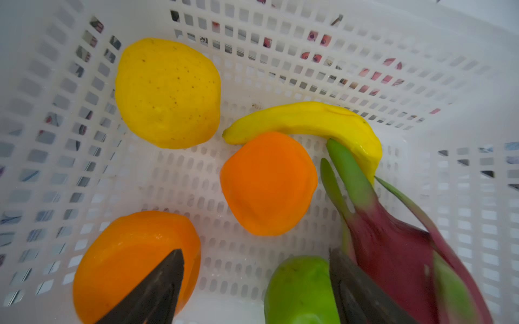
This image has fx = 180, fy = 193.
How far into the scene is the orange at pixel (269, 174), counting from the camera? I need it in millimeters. 132 millimeters.
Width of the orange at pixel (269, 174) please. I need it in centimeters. 7 centimeters.
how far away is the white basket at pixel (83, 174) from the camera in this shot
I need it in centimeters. 13 centimeters.
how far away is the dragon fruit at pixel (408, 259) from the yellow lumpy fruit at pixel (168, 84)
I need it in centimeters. 18 centimeters.
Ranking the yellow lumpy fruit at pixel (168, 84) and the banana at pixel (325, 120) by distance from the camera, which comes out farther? The banana.
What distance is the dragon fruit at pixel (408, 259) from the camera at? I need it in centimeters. 11 centimeters.
